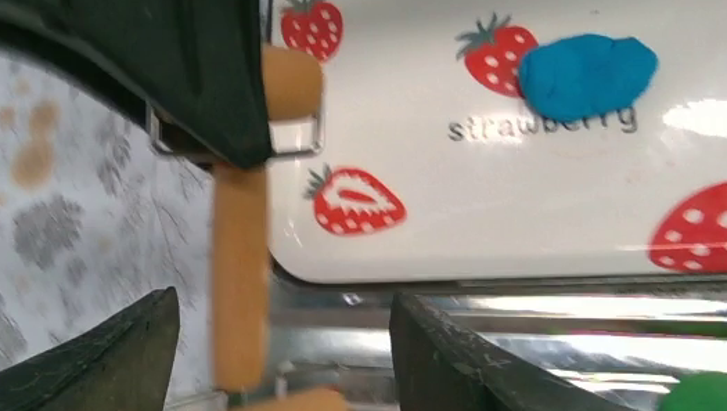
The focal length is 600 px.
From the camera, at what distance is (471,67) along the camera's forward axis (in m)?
0.41

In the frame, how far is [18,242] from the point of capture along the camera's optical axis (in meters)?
0.42

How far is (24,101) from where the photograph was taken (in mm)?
467

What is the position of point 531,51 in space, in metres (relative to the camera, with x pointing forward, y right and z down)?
(0.395, 0.103, -0.096)

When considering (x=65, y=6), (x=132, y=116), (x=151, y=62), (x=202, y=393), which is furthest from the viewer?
(x=202, y=393)

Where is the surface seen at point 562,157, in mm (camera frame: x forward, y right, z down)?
(379, 119, -29)

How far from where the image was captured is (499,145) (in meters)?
0.39

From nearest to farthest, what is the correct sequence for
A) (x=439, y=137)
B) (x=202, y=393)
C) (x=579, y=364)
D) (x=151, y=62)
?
(x=151, y=62), (x=579, y=364), (x=202, y=393), (x=439, y=137)

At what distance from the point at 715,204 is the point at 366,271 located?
19.8cm

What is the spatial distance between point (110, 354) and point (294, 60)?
15.3cm

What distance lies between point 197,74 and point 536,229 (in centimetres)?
24.4

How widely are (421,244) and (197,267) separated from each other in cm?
15.1

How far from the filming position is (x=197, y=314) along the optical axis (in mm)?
385

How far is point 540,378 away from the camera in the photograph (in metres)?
0.09

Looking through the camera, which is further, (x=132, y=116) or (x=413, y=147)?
(x=413, y=147)

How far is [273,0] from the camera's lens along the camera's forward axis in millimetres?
451

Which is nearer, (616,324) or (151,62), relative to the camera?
(151,62)

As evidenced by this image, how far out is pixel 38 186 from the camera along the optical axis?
43.8 cm

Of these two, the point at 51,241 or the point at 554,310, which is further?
the point at 51,241

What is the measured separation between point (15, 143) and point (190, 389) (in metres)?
0.26

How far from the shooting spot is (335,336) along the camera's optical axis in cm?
36.5

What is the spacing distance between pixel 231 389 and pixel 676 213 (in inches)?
10.61

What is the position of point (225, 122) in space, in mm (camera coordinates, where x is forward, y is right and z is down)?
(193, -46, -27)
